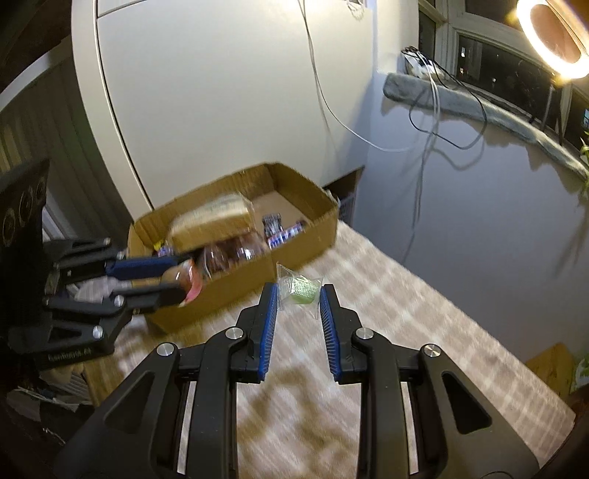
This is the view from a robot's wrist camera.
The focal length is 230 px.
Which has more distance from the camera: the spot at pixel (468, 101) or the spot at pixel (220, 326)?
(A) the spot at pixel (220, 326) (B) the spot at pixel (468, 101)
(B) the spot at pixel (468, 101)
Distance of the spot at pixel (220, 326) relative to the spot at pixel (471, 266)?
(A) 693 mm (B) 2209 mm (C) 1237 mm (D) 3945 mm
(A) 693 mm
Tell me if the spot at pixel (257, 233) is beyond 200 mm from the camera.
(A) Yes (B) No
(A) Yes
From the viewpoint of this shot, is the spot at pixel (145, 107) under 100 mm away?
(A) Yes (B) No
(B) No
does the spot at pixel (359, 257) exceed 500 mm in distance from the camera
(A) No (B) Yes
(A) No
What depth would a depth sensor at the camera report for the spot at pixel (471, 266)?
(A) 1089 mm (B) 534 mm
(B) 534 mm
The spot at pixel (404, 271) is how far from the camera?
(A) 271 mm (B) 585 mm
(A) 271 mm
